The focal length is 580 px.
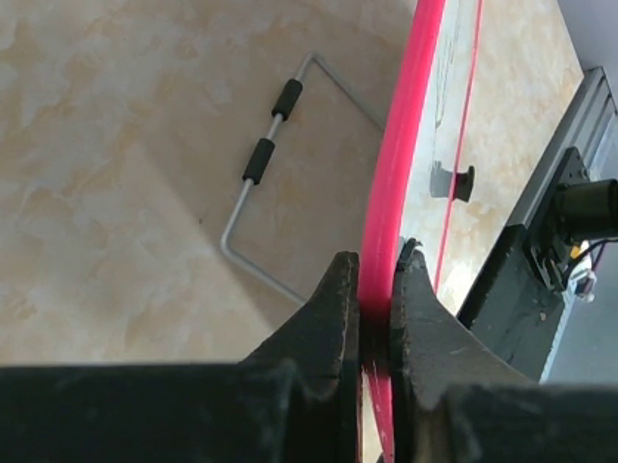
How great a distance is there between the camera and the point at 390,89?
16.66 inches

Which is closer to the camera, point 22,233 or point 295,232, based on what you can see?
point 22,233

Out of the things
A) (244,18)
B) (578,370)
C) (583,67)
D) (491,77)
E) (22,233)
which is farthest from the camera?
(583,67)

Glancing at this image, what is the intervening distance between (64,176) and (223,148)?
8.5cm

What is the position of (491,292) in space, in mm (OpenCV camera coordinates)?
(160, 54, 494)

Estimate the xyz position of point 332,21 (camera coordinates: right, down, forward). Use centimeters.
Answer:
(1.6, -14.4, 38.5)

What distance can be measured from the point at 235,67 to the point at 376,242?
0.800 ft

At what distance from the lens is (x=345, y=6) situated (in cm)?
39.7

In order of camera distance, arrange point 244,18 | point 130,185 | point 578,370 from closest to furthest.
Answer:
point 130,185
point 244,18
point 578,370

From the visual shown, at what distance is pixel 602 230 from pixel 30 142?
522 millimetres

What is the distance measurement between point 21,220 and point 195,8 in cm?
14.3

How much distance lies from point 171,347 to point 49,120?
11.6 centimetres

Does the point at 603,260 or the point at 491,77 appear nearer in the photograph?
the point at 491,77

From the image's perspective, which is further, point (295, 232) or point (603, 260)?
point (603, 260)

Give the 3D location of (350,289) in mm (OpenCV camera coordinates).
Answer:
(8, 11, 109)

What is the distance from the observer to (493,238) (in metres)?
0.514

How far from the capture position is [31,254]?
24.4 centimetres

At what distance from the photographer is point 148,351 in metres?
0.276

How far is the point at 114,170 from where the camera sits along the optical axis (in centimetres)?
27.1

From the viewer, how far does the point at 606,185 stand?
0.559 meters

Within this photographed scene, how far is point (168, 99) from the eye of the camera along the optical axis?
29.3 centimetres

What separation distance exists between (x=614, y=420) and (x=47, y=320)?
246 millimetres

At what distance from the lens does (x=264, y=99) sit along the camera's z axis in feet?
1.105
